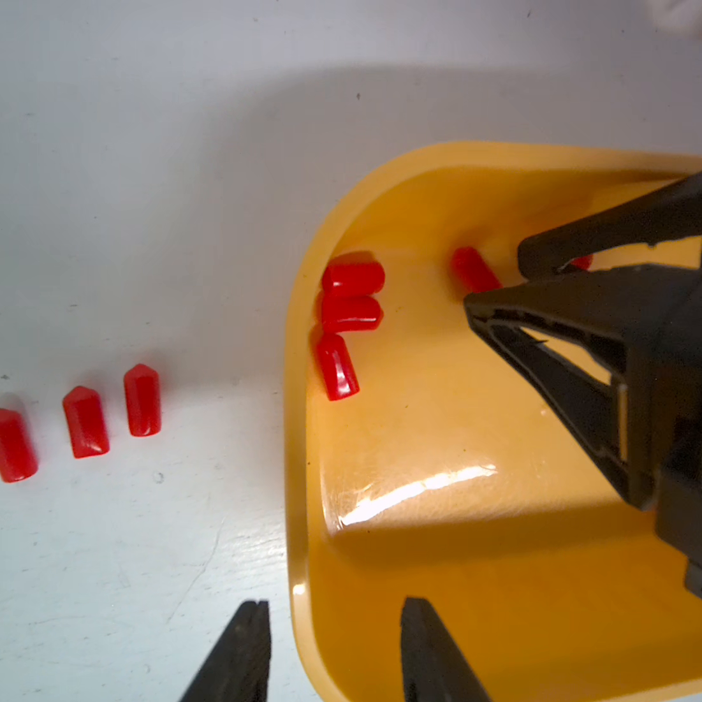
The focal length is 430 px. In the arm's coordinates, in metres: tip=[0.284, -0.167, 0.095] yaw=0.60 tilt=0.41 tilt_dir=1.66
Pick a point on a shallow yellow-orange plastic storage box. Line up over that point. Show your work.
Shallow yellow-orange plastic storage box: pixel (429, 464)
Going straight down, the gripper lands at: (323, 566)
Offset right in the image ≈ 0.057 m
Offset up in the image ≈ 0.005 m
Image right, in the arm's axes = (cos(yaw), sin(yaw)) = (cos(0.60), sin(0.60)) = (0.825, 0.565)
Image up, in the arm's axes = (-sin(yaw), cos(yaw)) = (-0.565, 0.825)
Move = offset right × image right + offset up × image up = 0.057 × (0.825, 0.565) + 0.005 × (-0.565, 0.825) = (0.044, 0.036) m
New position = tip + move = (0.284, -0.167) + (0.044, 0.036) = (0.328, -0.131) m
Length of the move = √(0.044² + 0.036²) = 0.057 m
Lined up before moving (within 0.02 m)? 0.057 ≥ 0.02, so no
